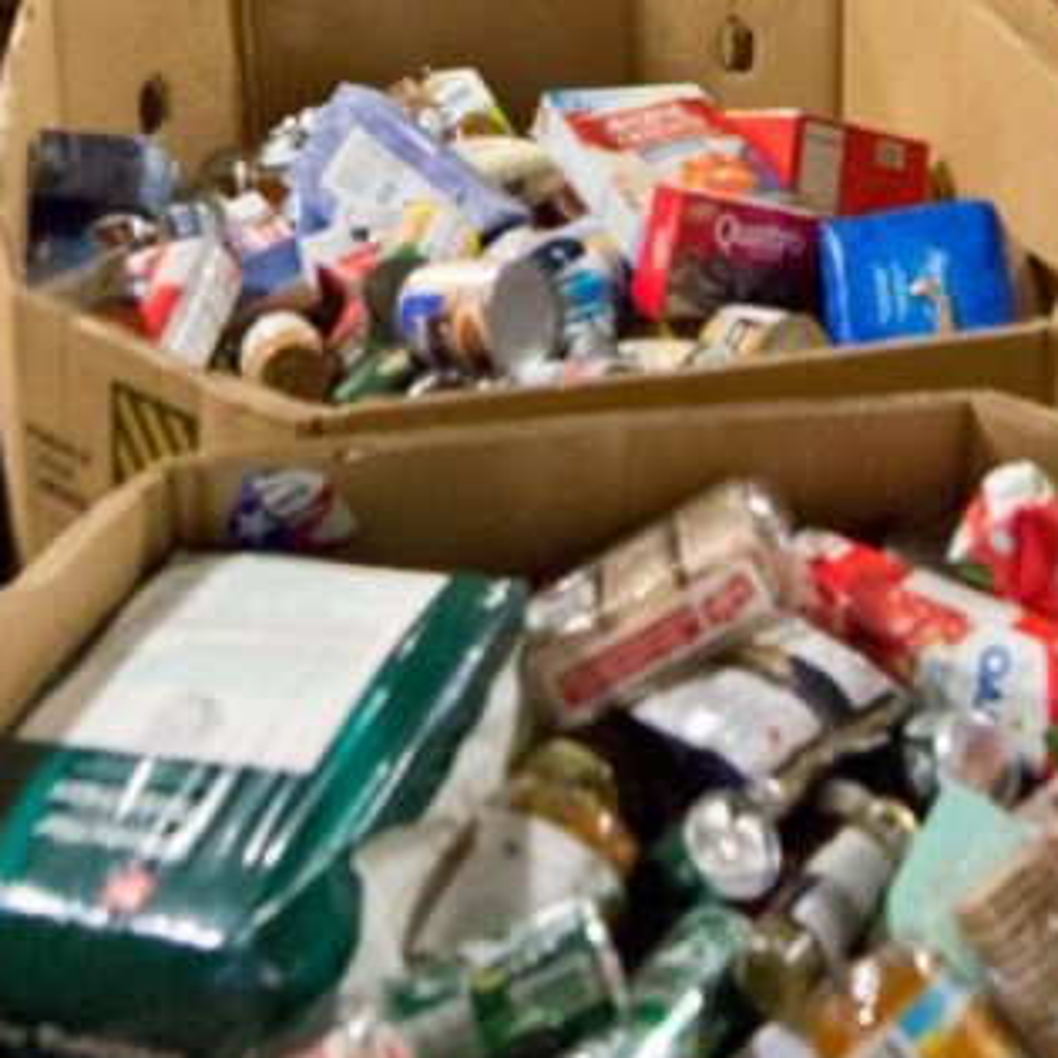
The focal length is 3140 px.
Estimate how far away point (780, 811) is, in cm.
187.4
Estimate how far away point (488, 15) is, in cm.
303.2
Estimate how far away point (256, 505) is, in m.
2.00
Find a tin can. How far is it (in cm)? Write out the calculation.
Pixel: (508, 995)
Edges: (408, 1036), (612, 952)
Apparent span = sqrt((612 - 408)^2 + (1036 - 952)^2) = 221 px
Real span ≈ 12.3 cm
Distance = focal length * real span / apparent span = 3140 * 12.3 / 221 = 174.8 cm
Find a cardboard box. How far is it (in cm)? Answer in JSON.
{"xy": [589, 35], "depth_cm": 306.3}
